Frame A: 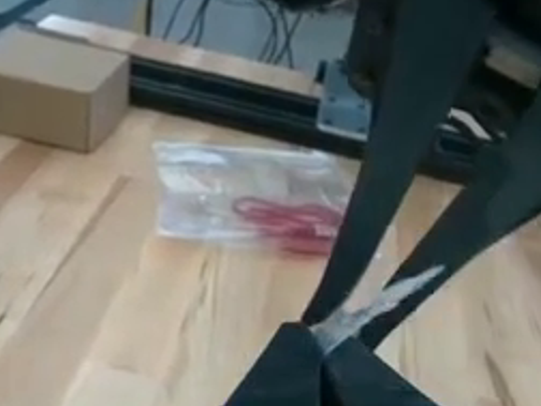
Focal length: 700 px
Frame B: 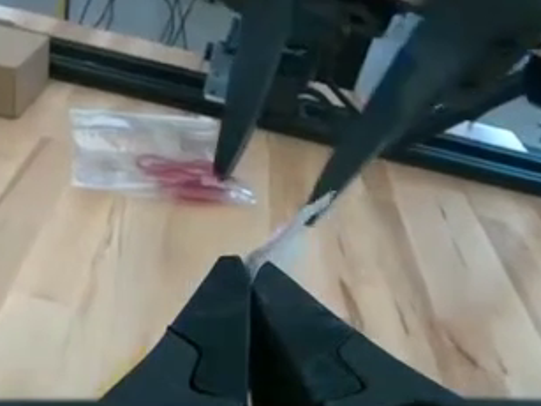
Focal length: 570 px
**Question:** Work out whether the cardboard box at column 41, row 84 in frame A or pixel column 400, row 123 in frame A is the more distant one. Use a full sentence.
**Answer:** Of the two, the cardboard box at column 41, row 84 in frame A and pixel column 400, row 123 in frame A, the farther is the cardboard box at column 41, row 84 in frame A.

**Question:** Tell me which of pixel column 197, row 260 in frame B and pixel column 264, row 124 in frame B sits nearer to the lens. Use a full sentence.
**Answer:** Of pixel column 197, row 260 in frame B and pixel column 264, row 124 in frame B, the lower depth value goes to pixel column 197, row 260 in frame B.

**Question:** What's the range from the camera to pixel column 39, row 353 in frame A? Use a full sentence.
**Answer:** From where the picture was taken, pixel column 39, row 353 in frame A is about 369 mm away.

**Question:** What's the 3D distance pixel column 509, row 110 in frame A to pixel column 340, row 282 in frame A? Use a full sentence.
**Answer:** A straight line from pixel column 509, row 110 in frame A to pixel column 340, row 282 in frame A would be 67 mm long.

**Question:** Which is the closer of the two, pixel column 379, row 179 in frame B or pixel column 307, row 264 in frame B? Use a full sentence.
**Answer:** From the camera's viewpoint, the closer of pixel column 379, row 179 in frame B and pixel column 307, row 264 in frame B is pixel column 307, row 264 in frame B.

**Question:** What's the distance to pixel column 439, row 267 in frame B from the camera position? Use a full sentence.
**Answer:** The camera sees pixel column 439, row 267 in frame B at a depth of 525 mm.

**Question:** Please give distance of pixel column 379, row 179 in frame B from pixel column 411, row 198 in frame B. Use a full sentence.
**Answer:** Pixel column 379, row 179 in frame B and pixel column 411, row 198 in frame B sit about 39 mm from each other.

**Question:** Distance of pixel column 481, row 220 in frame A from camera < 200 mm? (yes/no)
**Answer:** Yes.

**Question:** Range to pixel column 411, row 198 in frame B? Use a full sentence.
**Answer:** The camera sees pixel column 411, row 198 in frame B at a depth of 615 mm.

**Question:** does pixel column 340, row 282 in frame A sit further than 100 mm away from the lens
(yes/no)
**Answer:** Yes.

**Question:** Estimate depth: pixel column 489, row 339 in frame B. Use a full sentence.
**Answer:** The camera is separated from pixel column 489, row 339 in frame B by 464 mm.

